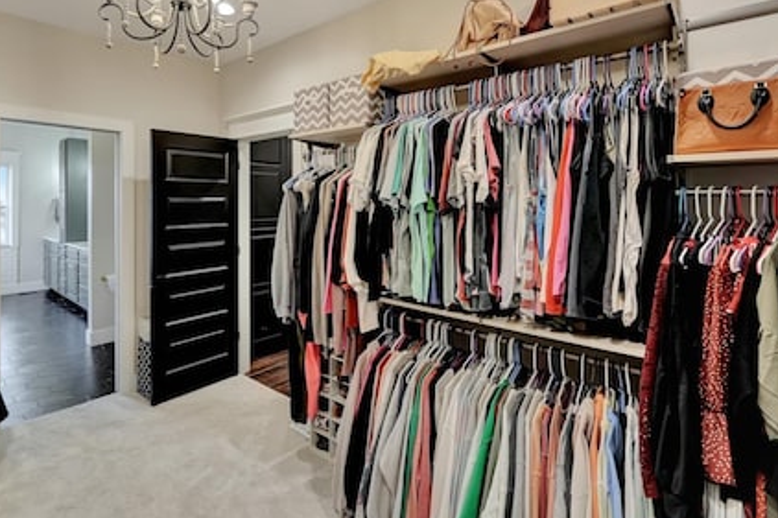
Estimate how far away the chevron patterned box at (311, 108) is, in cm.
251.4
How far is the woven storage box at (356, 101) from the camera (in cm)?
232.8
